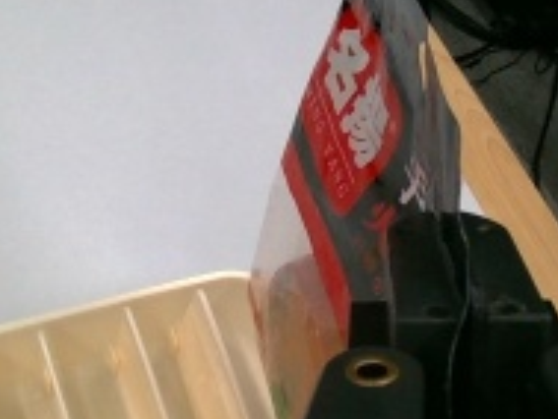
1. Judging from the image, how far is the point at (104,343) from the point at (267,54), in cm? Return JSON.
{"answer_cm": 22.2}
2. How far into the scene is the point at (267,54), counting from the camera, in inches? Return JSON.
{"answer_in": 16.5}
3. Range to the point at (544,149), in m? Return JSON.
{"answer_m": 1.474}
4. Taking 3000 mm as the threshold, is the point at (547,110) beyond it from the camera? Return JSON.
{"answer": false}
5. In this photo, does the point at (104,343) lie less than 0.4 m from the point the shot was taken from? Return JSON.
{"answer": true}
